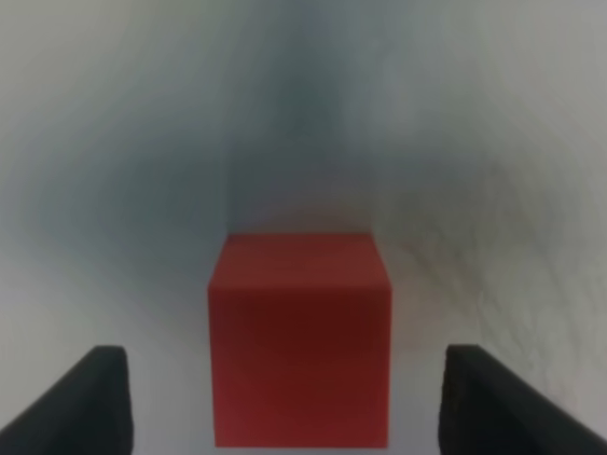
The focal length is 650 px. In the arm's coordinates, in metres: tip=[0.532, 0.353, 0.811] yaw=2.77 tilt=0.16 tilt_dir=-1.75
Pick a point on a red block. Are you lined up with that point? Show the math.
Red block: at (302, 301)
Going straight down, the gripper lands at: (293, 315)
Gap right in the image: about 0.002 m
Gap up in the image: about 0.003 m
Image right, in the arm's axes = (cos(yaw), sin(yaw)) = (cos(2.77), sin(2.77)) = (-0.932, 0.363)
Image up, in the arm's axes = (-sin(yaw), cos(yaw)) = (-0.363, -0.932)
Move = gap right * image right + gap up * image up = 0.002 * (-0.932, 0.363) + 0.003 * (-0.363, -0.932) = (-0.003, -0.002) m
Goal = tip + move = (0.532, 0.353) + (-0.003, -0.002) = (0.529, 0.351) m
Length of the move = sqrt((-0.003)^2 + (-0.002)^2) = 0.004 m
Lined up (within 0.02 m)? 0.004 < 0.02, so yes
